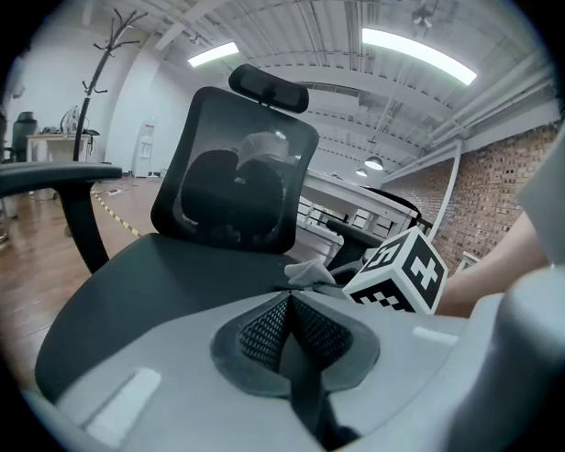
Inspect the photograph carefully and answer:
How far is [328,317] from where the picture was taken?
67mm

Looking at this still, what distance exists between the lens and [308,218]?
240.9 cm

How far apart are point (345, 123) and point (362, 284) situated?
4.566m

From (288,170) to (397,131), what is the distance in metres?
4.067

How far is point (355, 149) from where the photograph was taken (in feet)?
14.647

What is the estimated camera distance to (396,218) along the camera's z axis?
0.467 m

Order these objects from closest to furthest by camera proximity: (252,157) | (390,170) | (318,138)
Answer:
(252,157) < (318,138) < (390,170)

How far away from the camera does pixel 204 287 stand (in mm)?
237

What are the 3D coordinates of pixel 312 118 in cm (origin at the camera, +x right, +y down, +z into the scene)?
(87.4, -323.1, 348.3)

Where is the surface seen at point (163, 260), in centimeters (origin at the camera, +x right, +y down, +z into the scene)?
(-26.2, 7.7, 24.8)

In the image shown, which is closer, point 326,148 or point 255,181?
point 255,181

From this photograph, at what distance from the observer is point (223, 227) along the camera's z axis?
425 millimetres

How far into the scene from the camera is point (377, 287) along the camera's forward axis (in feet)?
0.318

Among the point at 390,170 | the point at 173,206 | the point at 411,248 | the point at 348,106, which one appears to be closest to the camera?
the point at 411,248

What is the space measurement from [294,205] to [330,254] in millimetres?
1485

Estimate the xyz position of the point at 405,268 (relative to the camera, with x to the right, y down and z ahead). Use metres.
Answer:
(0.096, 0.033, 0.083)

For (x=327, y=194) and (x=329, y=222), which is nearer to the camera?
(x=329, y=222)

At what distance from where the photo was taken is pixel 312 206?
232.3 cm

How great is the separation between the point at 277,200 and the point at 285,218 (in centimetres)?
7.0

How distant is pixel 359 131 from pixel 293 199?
4171 mm

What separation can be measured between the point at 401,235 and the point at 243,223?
0.410 meters

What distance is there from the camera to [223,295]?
23.6 cm

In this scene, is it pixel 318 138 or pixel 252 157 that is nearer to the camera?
pixel 252 157
